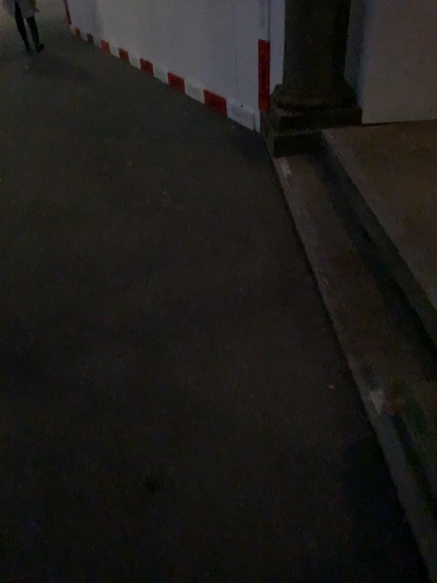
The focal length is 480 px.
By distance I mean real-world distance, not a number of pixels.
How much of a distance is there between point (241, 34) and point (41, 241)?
90.8 inches

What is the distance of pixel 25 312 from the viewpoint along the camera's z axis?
231 centimetres

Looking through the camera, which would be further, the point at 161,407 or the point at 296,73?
the point at 296,73

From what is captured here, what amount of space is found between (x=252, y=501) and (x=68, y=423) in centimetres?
73

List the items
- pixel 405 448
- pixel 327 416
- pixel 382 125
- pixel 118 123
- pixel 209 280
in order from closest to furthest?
pixel 405 448
pixel 327 416
pixel 209 280
pixel 382 125
pixel 118 123

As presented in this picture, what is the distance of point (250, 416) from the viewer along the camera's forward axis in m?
1.71

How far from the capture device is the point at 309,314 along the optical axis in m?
2.12

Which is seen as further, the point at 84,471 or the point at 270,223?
the point at 270,223

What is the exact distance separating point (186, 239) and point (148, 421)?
49.3 inches

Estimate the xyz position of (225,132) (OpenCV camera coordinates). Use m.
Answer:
(0.07, -1.31, 4.12)

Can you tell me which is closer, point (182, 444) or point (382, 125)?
point (182, 444)

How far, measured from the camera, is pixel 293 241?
260 centimetres

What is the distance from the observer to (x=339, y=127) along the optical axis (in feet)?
11.0

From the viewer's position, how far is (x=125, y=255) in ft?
8.68

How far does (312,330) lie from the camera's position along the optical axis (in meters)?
2.04

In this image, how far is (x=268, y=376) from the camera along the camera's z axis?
73.2 inches

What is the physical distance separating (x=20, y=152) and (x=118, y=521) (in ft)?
11.6

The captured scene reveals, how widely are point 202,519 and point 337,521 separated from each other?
388mm

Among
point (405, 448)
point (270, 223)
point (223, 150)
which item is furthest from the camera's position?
point (223, 150)

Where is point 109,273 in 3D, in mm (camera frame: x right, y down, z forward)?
(-565, -62, 2516)

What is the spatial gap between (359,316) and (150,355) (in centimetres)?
89

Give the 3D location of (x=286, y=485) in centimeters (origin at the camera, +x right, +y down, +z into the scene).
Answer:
(21, 61, 148)

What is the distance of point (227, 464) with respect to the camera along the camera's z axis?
1.56m
